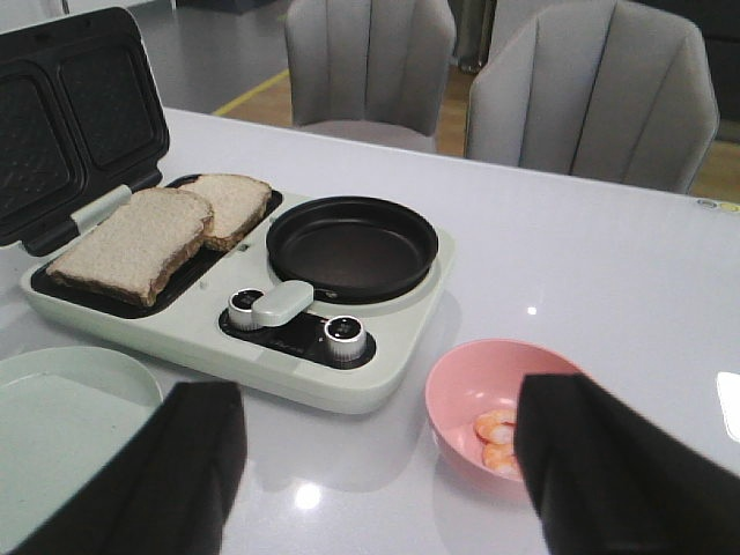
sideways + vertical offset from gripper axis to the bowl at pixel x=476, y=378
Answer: right: 0.081 meters, down: 0.171 meters
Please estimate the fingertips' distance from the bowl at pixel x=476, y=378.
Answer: ~0.348 meters
